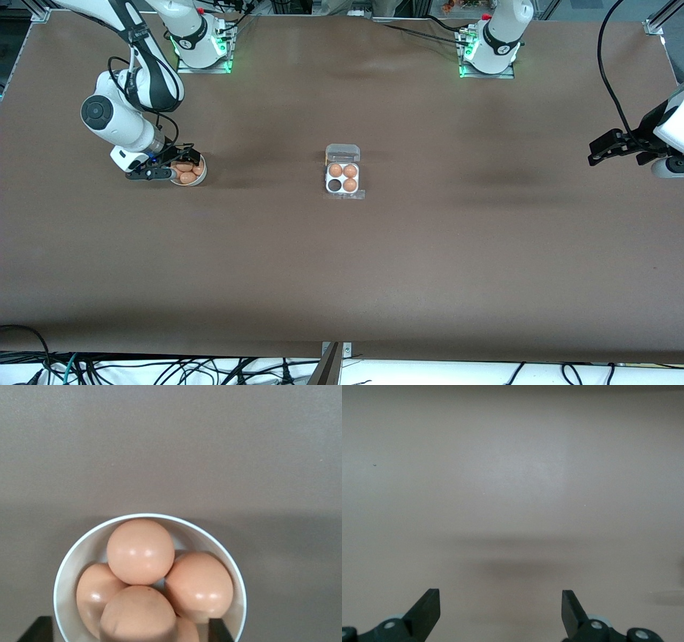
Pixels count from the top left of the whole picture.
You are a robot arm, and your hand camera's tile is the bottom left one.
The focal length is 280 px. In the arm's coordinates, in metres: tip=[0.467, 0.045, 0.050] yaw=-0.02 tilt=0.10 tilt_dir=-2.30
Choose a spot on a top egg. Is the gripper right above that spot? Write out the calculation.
Top egg: at (139, 627)
Where the gripper would land: (132, 625)
Error right in the picture ≈ 0.006 m
Error up in the picture ≈ 0.009 m
Picture right, in the arm's axes = (cos(yaw), sin(yaw)) = (cos(-0.02), sin(-0.02)) = (1.000, -0.020)
Picture up, in the arm's axes = (-sin(yaw), cos(yaw)) = (0.020, 1.000)
Move = error right * picture right + error up * picture up = 0.006 * (1.000, -0.020) + 0.009 * (0.020, 1.000) = (0.006, 0.009) m
Goal = tip + move = (0.467, 0.045) + (0.006, 0.009) = (0.473, 0.054) m
Distance to move = sqrt(0.006^2 + 0.009^2) = 0.011 m
Lined up (within 0.02 m)? 0.011 < 0.02, so yes
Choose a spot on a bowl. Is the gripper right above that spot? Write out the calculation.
Bowl: at (62, 590)
Where the gripper would land: (132, 625)
Error right in the picture ≈ -0.047 m
Error up in the picture ≈ 0.013 m
Picture right, in the arm's axes = (cos(yaw), sin(yaw)) = (cos(-0.02), sin(-0.02)) = (1.000, -0.020)
Picture up, in the arm's axes = (-sin(yaw), cos(yaw)) = (0.020, 1.000)
Move = error right * picture right + error up * picture up = -0.047 * (1.000, -0.020) + 0.013 * (0.020, 1.000) = (-0.047, 0.014) m
Goal = tip + move = (0.467, 0.045) + (-0.047, 0.014) = (0.420, 0.059) m
Distance to move = sqrt((-0.047)^2 + 0.014^2) = 0.049 m
Lined up (within 0.02 m)? 0.049 >= 0.02, so no
